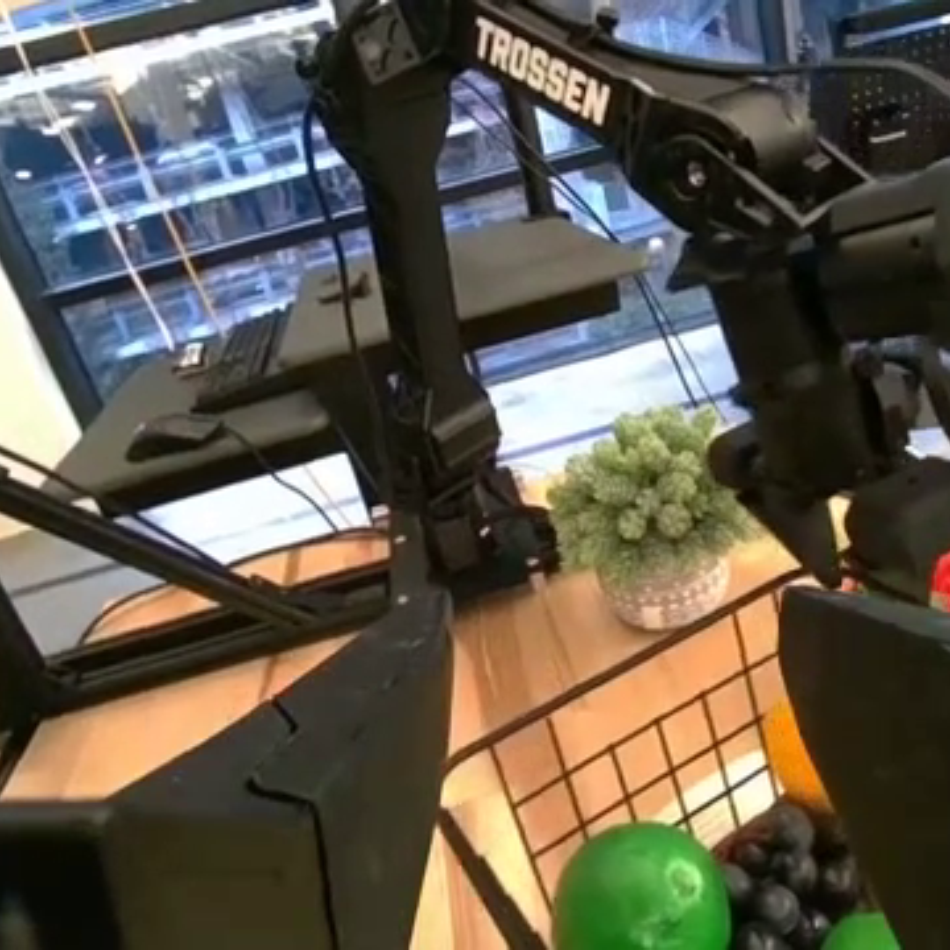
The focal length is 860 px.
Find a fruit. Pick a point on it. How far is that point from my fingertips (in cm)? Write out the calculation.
Where the fingertips would meet: at (622, 621), depth ~ 10.9 cm
Fruit: at (639, 893), depth ~ 31.2 cm
Ahead = object depth - fingertip depth = 31.2 - 10.9 = 20.3 cm
Right of the fingertips ~ 2.6 cm
Down from the fingertips ~ 13.5 cm
Distance = sqrt(ahead**2 + right**2 + down**2) = sqrt(20.3**2 + 2.6**2 + 13.5**2) = 24.5 cm
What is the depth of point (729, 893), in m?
0.34
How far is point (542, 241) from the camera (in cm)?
131.1
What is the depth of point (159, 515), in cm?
101.3
